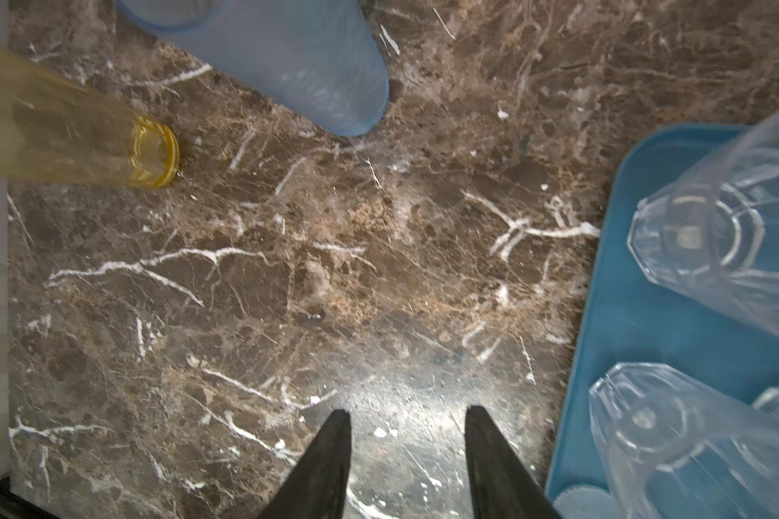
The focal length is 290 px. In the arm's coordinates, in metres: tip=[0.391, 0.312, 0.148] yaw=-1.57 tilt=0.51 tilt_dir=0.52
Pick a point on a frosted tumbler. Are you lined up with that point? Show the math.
Frosted tumbler: at (297, 49)
Where the gripper would land: (455, 324)
Gap right in the picture ≈ -0.059 m
Gap up in the picture ≈ 0.136 m
Picture right, in the arm's axes = (cos(yaw), sin(yaw)) = (cos(-1.57), sin(-1.57)) = (0.001, -1.000)
Picture up, in the arm's axes = (-sin(yaw), cos(yaw)) = (1.000, 0.001)
Move = gap right × picture right + gap up × picture up = -0.059 × (0.001, -1.000) + 0.136 × (1.000, 0.001) = (0.136, 0.059) m
New position = tip + move = (0.391, 0.312) + (0.136, 0.059) = (0.527, 0.371) m
Length of the move = √(0.136² + 0.059²) = 0.148 m
Lined up (within 0.02 m)? 0.148 ≥ 0.02, so no
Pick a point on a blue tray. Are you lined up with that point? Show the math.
Blue tray: at (641, 321)
Where the gripper would land: (455, 324)
Gap right in the picture ≈ 0.121 m
Gap up in the picture ≈ 0.010 m
Picture right, in the arm's axes = (cos(yaw), sin(yaw)) = (cos(-1.57), sin(-1.57)) = (0.001, -1.000)
Picture up, in the arm's axes = (-sin(yaw), cos(yaw)) = (1.000, 0.001)
Move = gap right × picture right + gap up × picture up = 0.121 × (0.001, -1.000) + 0.010 × (1.000, 0.001) = (0.010, -0.121) m
New position = tip + move = (0.391, 0.312) + (0.010, -0.121) = (0.401, 0.191) m
Length of the move = √(0.010² + (-0.121)²) = 0.121 m
Lined up (within 0.02 m)? 0.121 ≥ 0.02, so no
